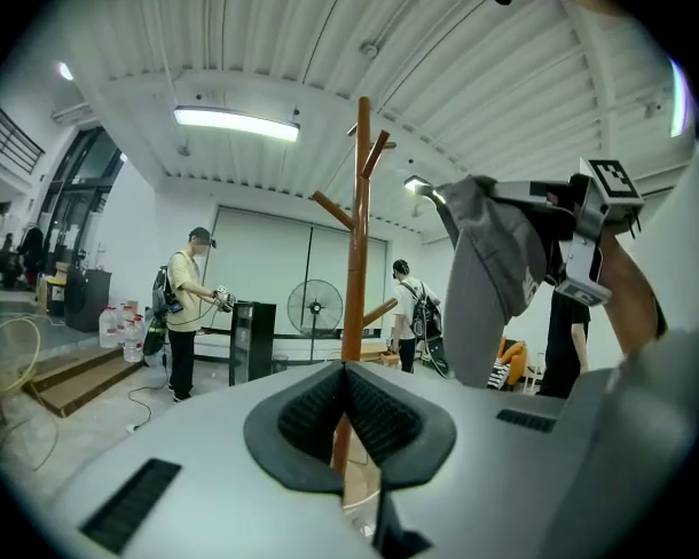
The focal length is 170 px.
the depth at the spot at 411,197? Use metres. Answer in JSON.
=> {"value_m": 3.127}
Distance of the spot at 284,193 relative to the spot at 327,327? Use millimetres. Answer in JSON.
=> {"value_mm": 2847}
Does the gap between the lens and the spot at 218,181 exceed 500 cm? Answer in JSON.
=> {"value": false}
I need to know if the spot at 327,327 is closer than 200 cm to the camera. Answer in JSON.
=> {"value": false}
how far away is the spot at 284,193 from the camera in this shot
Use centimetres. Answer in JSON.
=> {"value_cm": 327.5}
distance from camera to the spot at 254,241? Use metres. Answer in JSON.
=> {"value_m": 3.296}
